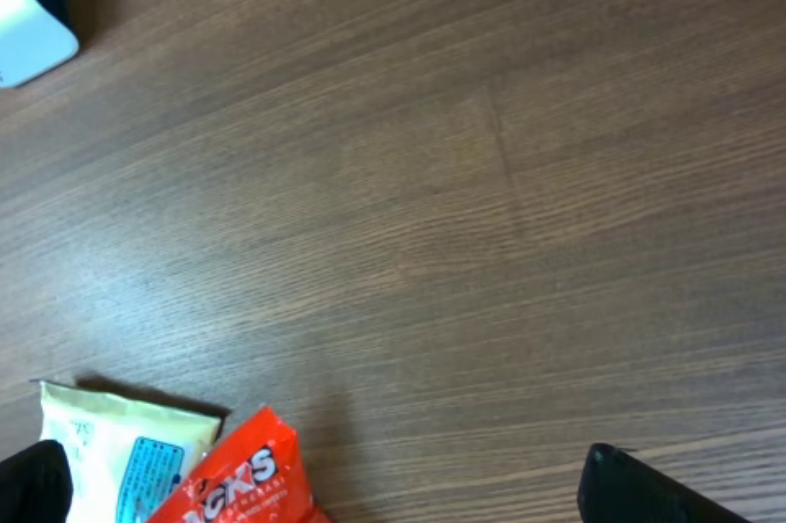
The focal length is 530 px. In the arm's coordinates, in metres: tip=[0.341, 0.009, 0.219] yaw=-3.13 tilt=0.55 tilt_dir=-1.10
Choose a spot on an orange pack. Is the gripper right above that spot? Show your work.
Orange pack: pixel (241, 518)
Spot straight below the gripper: (428, 353)
Error right in the image ≈ -0.094 m
Error up in the image ≈ -0.085 m
Image right, in the arm's axes = (cos(yaw), sin(yaw)) = (cos(-3.13), sin(-3.13)) = (-1.000, -0.012)
Image up, in the arm's axes = (-sin(yaw), cos(yaw)) = (0.012, -1.000)
Move = error right × image right + error up × image up = -0.094 × (-1.000, -0.012) + (-0.085) × (0.012, -1.000) = (0.093, 0.086) m
Target = tip + move = (0.341, 0.009) + (0.093, 0.086) = (0.434, 0.095) m
Distance to move = √(0.093² + 0.086²) = 0.127 m
Lined up (within 0.02 m)? 0.127 ≥ 0.02, so no
